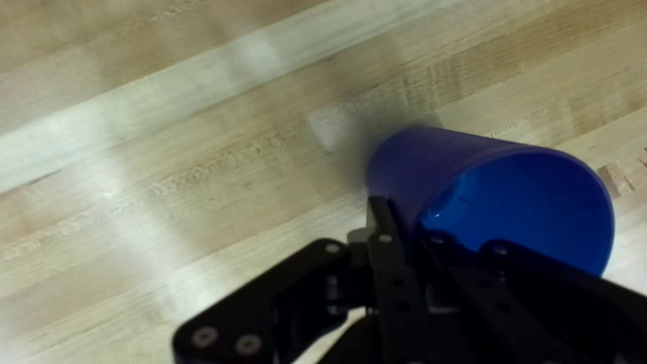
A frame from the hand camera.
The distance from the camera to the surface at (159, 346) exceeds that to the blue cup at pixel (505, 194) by 3 centimeters.
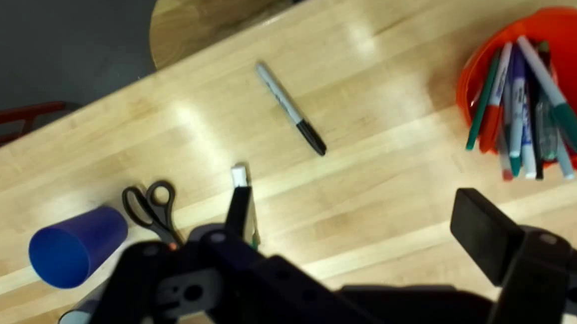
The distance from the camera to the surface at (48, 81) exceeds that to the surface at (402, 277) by 112 centimeters.
